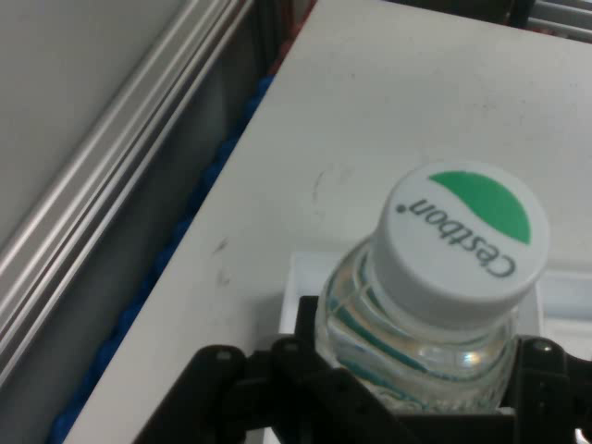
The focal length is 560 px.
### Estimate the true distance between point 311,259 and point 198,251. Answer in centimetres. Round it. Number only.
13

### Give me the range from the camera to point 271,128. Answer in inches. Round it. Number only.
25

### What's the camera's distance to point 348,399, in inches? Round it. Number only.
4

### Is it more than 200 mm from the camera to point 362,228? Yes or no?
yes

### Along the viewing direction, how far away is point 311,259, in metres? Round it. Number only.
0.50

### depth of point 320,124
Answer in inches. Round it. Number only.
25

